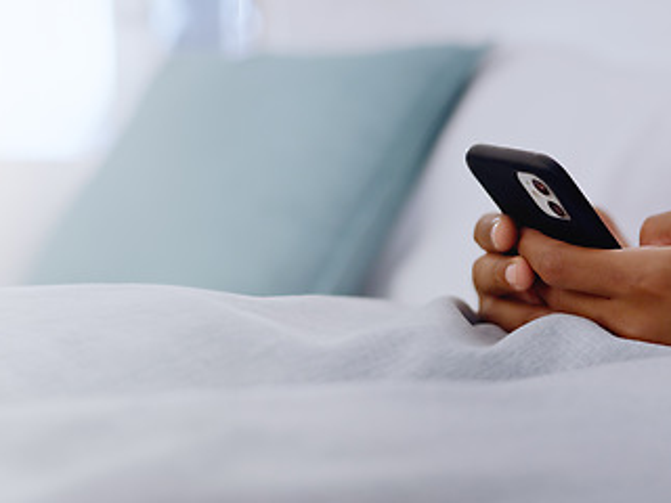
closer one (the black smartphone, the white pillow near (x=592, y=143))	The black smartphone.
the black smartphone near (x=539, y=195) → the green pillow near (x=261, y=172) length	0.531 meters.
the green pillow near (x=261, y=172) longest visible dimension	0.467 meters.
